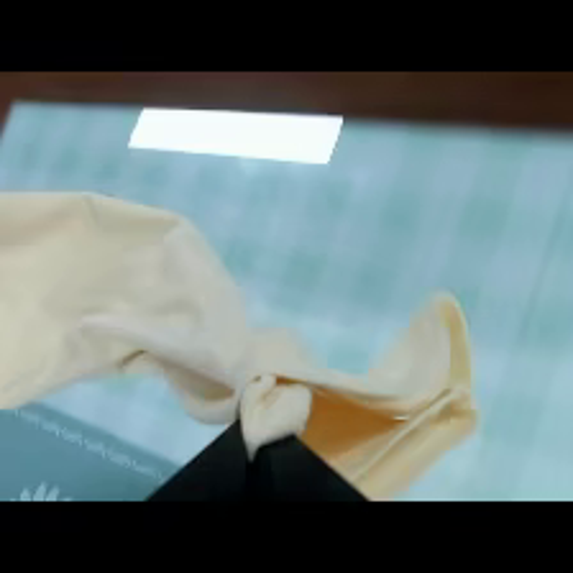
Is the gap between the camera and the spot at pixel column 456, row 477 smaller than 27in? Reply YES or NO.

YES

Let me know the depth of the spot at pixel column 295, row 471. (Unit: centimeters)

14.8cm

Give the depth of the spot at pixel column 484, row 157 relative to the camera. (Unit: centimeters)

53.7cm

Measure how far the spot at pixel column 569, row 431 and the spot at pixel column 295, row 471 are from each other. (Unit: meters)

0.405m

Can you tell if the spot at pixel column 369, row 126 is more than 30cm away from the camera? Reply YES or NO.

YES

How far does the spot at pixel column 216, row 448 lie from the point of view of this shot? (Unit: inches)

6.4in

